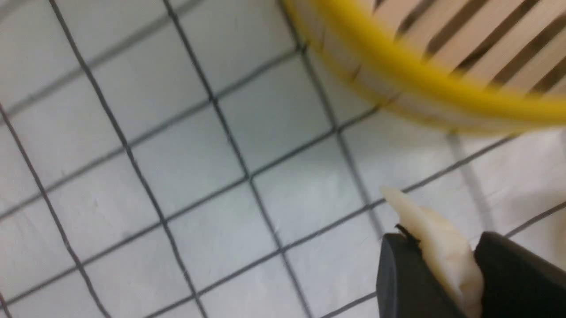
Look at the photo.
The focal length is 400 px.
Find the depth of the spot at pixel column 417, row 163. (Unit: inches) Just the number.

7

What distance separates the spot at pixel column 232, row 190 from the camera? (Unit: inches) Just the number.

8

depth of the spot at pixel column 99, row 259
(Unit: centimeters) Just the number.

20

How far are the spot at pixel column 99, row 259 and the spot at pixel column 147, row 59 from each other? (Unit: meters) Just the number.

0.10

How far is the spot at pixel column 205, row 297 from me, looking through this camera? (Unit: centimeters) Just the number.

20

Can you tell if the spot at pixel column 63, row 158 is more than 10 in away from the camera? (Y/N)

N

